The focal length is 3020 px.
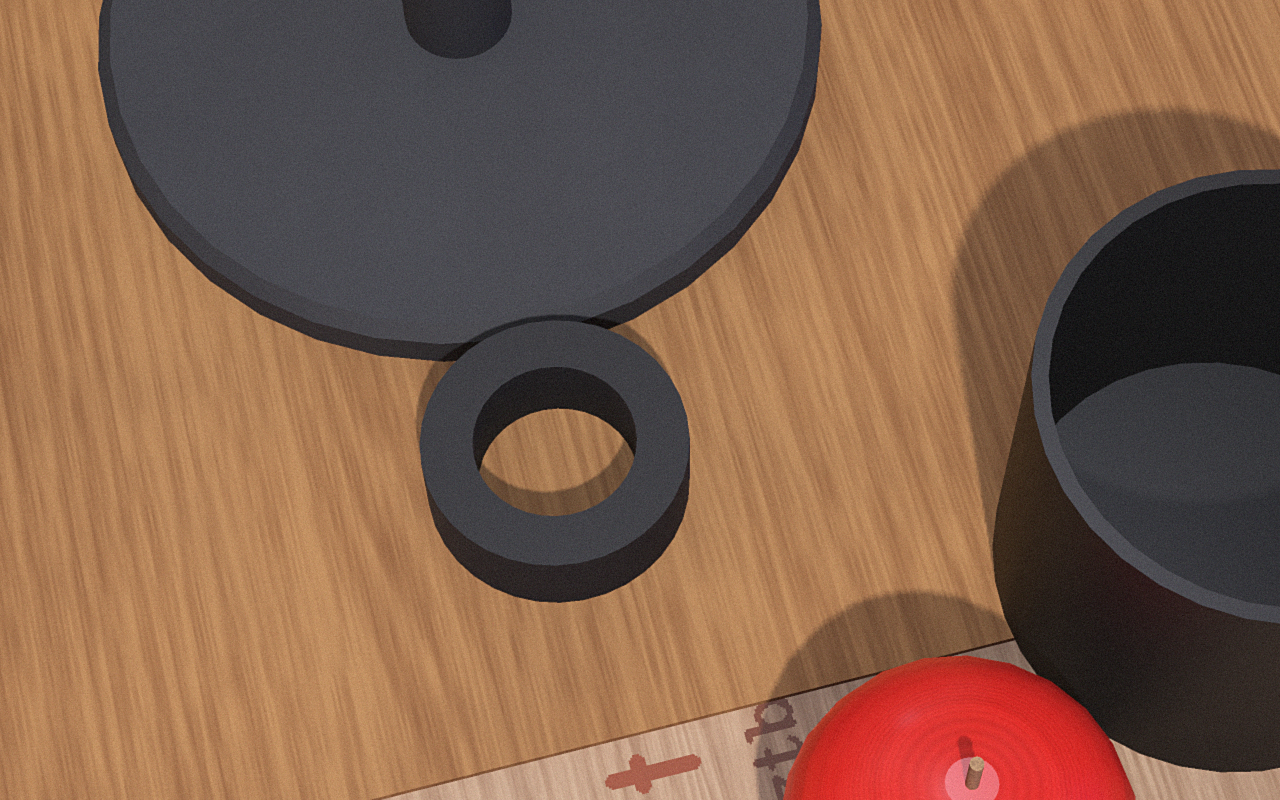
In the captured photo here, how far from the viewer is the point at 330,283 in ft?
1.994

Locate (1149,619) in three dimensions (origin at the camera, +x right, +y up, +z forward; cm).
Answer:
(8.8, -3.8, 52.3)

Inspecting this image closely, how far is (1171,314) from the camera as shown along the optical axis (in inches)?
23.09

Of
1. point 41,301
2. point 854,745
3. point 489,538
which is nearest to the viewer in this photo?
point 854,745

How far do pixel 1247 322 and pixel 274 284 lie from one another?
0.635 feet

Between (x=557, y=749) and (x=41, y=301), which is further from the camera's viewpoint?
(x=41, y=301)

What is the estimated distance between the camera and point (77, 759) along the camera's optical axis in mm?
579

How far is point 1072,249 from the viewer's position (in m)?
0.624

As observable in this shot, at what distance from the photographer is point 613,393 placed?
23.35 inches

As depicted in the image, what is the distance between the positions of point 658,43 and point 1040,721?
18.2 cm

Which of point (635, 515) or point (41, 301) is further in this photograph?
point (41, 301)

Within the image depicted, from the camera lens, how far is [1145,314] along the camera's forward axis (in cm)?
58.2

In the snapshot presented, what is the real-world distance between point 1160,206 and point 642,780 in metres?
0.147

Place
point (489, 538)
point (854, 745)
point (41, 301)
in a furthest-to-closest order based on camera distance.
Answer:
point (41, 301) > point (489, 538) > point (854, 745)

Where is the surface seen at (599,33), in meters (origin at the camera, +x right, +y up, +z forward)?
(-0.008, 0.077, 0.633)

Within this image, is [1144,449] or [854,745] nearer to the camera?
[854,745]

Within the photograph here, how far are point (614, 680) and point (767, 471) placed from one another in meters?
0.054

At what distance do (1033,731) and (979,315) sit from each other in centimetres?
12.2

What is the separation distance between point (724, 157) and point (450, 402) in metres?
0.080

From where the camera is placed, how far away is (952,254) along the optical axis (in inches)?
24.58

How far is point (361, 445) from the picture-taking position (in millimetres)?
608

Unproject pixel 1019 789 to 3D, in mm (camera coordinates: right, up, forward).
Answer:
(65, -66, 514)

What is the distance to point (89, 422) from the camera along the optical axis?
61.1cm
